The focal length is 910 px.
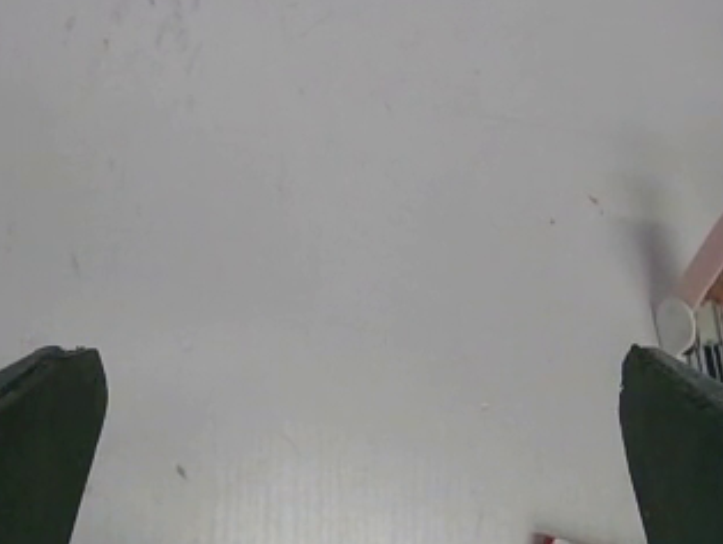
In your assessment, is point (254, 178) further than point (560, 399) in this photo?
No

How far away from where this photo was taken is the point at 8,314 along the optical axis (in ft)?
1.13

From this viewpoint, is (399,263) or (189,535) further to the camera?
(399,263)

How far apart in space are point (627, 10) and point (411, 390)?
0.25 m

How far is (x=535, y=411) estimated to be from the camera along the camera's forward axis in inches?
16.16

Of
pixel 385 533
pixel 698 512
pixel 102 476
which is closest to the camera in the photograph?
pixel 698 512

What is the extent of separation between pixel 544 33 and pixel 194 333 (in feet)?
0.78

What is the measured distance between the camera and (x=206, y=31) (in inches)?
15.70

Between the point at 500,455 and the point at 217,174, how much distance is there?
17.4 cm

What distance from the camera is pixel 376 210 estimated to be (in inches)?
16.00

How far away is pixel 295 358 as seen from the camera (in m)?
0.38

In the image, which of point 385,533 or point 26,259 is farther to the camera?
point 385,533

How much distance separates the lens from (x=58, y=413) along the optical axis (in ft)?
0.43

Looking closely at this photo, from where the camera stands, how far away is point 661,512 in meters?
0.13

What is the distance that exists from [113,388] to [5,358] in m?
0.04

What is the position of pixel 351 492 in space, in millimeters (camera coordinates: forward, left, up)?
(373, 4, -90)

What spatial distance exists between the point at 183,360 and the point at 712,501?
27.8 centimetres

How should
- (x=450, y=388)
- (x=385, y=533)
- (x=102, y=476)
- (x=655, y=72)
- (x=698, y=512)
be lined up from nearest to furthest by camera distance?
(x=698, y=512) < (x=102, y=476) < (x=385, y=533) < (x=450, y=388) < (x=655, y=72)

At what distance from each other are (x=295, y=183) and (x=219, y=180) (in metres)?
0.03

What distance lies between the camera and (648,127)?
0.47 metres

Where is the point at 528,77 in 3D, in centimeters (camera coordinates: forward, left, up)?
(45.2, -8.4, 9.8)

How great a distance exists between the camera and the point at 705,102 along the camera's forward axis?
0.49 m

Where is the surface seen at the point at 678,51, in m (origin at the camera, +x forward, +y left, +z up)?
(0.490, -0.173, 0.120)
